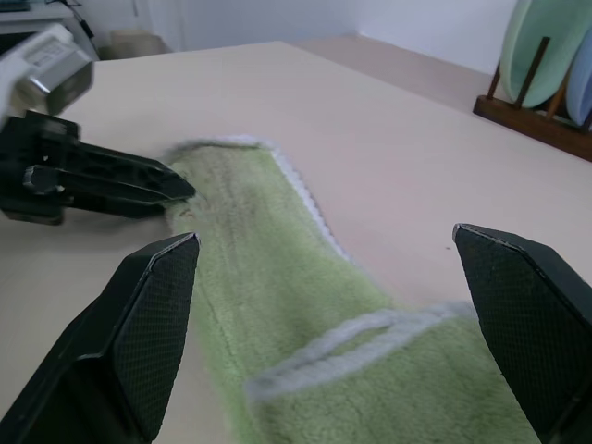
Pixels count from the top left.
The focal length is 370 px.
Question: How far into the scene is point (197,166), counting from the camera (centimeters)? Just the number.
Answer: 29.3

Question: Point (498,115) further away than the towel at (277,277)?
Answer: yep

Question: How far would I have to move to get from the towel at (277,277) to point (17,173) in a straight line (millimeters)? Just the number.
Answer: 147

